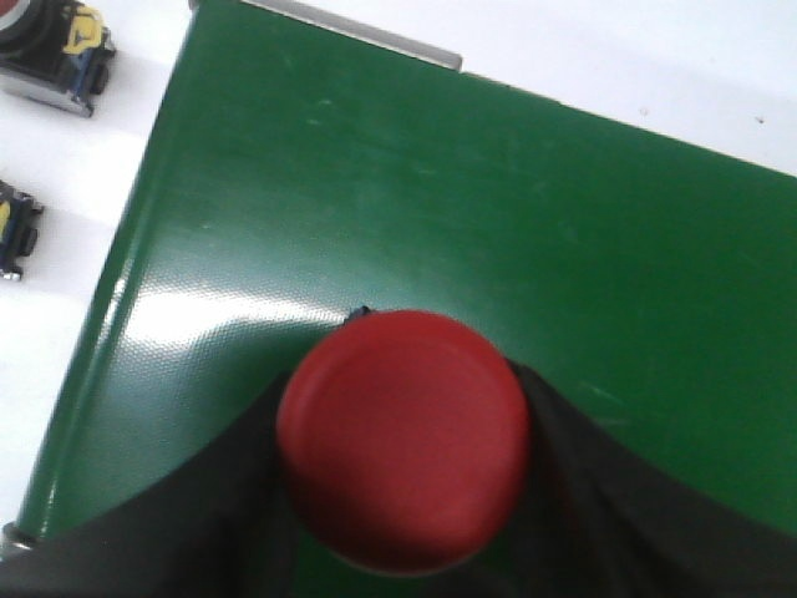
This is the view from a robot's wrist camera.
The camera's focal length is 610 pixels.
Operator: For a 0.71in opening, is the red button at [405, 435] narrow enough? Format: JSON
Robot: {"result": false}
